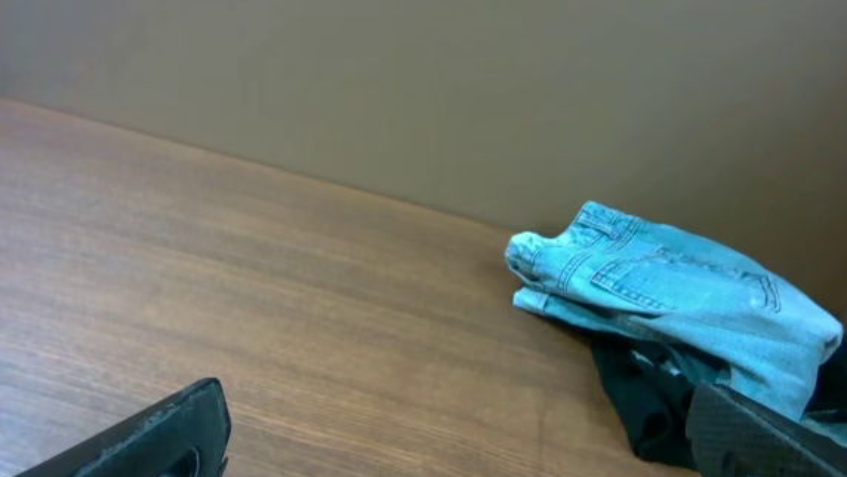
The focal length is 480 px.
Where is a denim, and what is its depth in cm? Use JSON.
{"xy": [630, 279], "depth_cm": 40.8}
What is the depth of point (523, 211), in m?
0.62
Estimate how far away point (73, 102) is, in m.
0.62
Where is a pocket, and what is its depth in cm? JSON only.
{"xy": [670, 282], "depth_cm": 40.0}
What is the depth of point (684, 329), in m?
0.35
